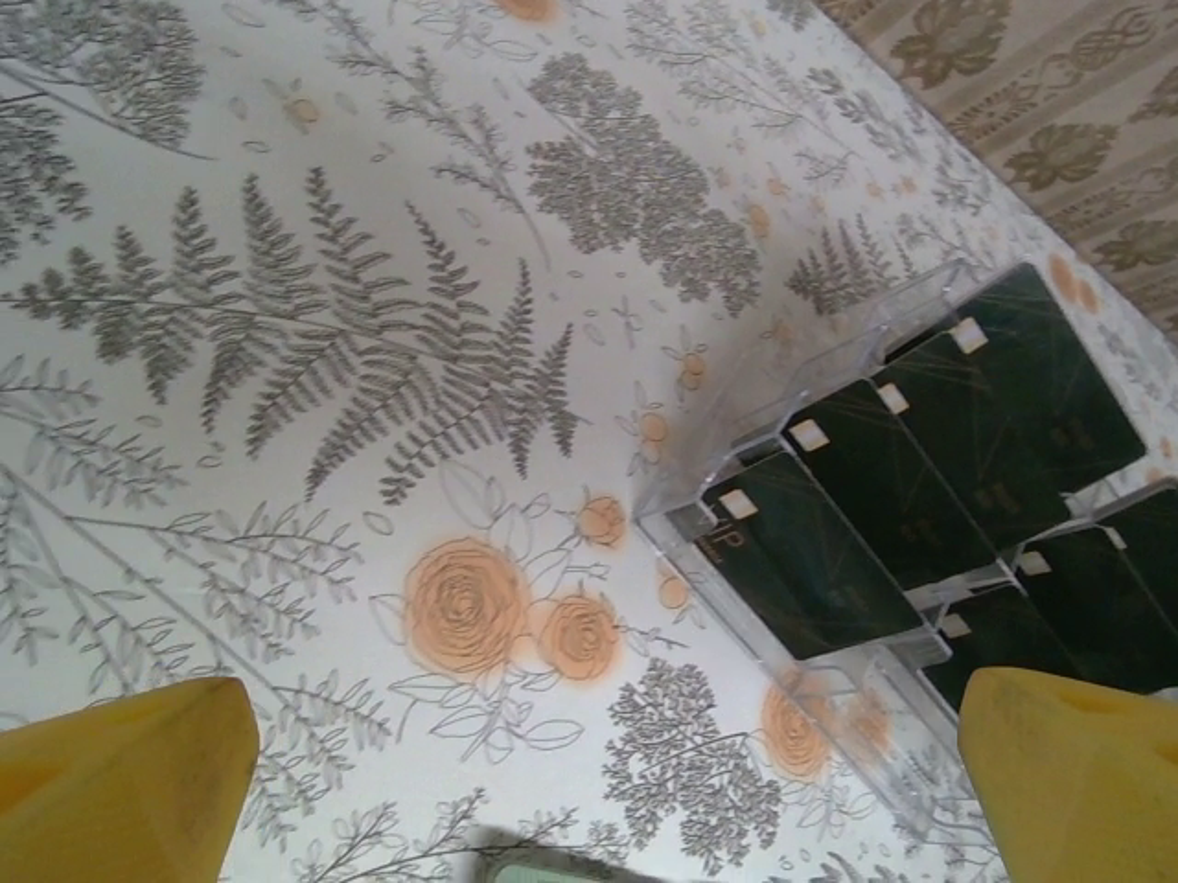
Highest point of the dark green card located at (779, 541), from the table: 5.0 cm
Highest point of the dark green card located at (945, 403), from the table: 9.2 cm
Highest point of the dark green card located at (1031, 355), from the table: 10.9 cm
